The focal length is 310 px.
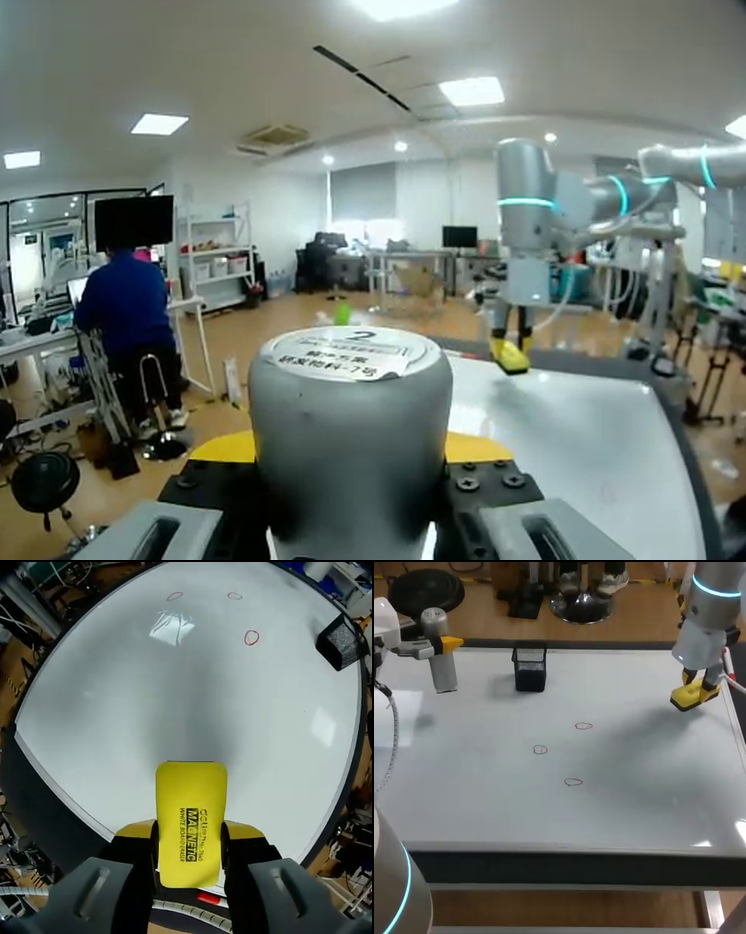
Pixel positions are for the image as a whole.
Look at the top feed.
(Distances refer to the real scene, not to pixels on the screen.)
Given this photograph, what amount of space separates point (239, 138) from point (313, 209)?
2251mm

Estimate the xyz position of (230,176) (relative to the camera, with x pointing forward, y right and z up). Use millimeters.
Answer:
(4635, -2344, 1772)

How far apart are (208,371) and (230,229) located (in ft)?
11.337

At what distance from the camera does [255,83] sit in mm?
2444

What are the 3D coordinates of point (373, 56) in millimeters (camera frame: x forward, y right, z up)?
(2175, 33, 1917)

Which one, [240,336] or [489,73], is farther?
[240,336]

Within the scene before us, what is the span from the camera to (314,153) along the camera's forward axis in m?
4.796

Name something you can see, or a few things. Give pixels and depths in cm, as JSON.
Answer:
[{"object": "grey probe", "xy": [350, 422], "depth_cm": 6.3}]

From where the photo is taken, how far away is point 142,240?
174.1cm

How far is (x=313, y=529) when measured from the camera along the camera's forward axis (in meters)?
0.065

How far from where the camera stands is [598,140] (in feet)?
10.783

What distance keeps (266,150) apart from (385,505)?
5.282 metres

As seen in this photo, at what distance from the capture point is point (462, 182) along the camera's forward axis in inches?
198.78

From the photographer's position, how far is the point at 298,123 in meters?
3.675

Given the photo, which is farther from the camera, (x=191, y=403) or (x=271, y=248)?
(x=271, y=248)

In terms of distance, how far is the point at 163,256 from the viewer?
4326mm

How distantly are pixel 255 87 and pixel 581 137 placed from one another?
13.561ft

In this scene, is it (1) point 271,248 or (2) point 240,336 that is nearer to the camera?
(2) point 240,336
